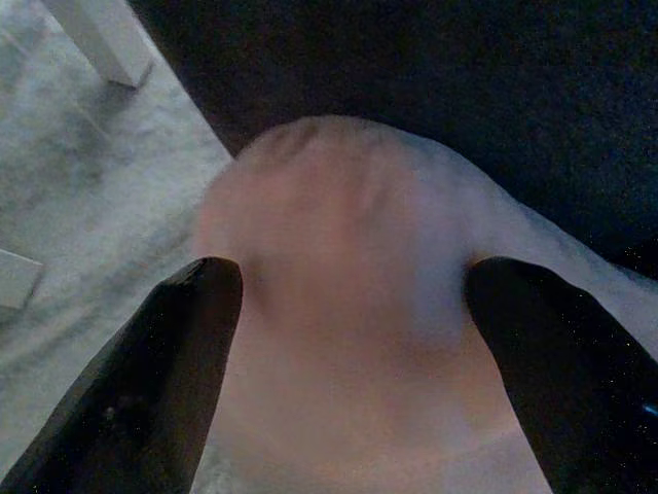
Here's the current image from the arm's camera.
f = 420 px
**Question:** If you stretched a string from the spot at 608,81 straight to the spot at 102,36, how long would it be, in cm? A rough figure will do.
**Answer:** 47 centimetres.

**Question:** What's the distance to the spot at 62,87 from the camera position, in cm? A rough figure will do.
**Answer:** 47 centimetres.

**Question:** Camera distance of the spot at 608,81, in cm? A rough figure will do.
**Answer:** 9 centimetres.

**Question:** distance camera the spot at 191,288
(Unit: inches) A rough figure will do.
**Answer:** 3 inches.

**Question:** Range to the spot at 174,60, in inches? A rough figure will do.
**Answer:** 5 inches.

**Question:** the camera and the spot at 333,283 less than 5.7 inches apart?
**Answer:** Yes.

